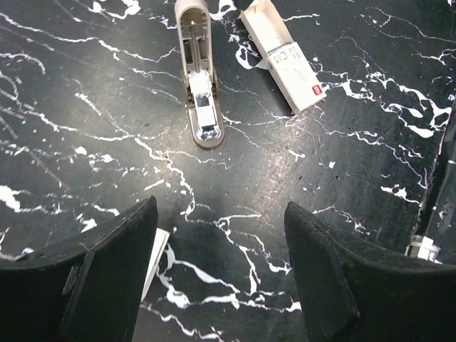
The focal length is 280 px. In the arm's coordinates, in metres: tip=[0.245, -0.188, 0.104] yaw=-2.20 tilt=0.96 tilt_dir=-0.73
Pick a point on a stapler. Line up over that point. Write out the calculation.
Stapler: at (192, 13)
Spot straight below the gripper: (207, 203)
Offset right in the image ≈ -0.015 m
Offset up in the image ≈ 0.123 m
Image right, in the arm's axes = (cos(yaw), sin(yaw)) = (cos(-2.20), sin(-2.20)) = (-0.589, -0.808)
Image up, in the arm's axes = (-sin(yaw), cos(yaw)) = (0.808, -0.589)
Move = offset right × image right + offset up × image up = -0.015 × (-0.589, -0.808) + 0.123 × (0.808, -0.589) = (0.108, -0.060) m
New position = tip + move = (0.245, -0.188) + (0.108, -0.060) = (0.353, -0.248) m
Distance to move = √(0.108² + (-0.060)²) = 0.124 m
Lined up to begin with (within 0.02 m)? 0.124 ≥ 0.02, so no
